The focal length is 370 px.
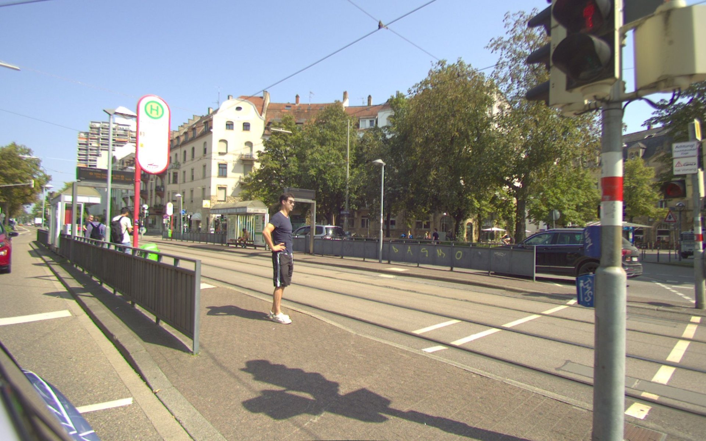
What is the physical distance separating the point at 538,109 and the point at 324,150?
108ft

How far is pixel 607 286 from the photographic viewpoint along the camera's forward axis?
33.3 feet

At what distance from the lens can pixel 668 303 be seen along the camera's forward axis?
895cm

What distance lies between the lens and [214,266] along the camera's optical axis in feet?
56.7

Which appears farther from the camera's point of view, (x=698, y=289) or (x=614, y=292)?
(x=698, y=289)

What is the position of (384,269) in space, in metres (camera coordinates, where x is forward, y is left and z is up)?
(15.29, -1.52, -2.05)

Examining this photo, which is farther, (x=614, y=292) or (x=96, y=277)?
(x=614, y=292)

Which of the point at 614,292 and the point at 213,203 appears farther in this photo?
the point at 213,203

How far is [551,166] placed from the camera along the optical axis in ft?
60.8

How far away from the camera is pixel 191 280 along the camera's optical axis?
11.9 meters

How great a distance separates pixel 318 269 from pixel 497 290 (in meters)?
7.32

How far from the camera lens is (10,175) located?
55.9 metres

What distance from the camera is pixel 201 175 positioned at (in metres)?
56.8

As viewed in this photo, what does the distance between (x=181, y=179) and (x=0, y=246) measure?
55.5 m

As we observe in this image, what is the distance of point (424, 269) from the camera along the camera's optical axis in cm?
1342

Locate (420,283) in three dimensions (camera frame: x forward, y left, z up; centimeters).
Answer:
(1125, -224, -191)

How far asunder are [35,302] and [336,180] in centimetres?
2394

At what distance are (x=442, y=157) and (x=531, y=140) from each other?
9.07m

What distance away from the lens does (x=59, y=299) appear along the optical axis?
8.23 meters

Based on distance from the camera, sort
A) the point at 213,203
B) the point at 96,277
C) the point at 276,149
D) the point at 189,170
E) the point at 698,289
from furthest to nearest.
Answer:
1. the point at 189,170
2. the point at 213,203
3. the point at 276,149
4. the point at 698,289
5. the point at 96,277

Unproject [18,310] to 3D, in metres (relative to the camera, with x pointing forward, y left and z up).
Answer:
(7.19, 6.45, -1.74)

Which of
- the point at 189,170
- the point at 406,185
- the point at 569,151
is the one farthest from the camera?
the point at 189,170

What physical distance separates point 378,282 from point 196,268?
831 centimetres
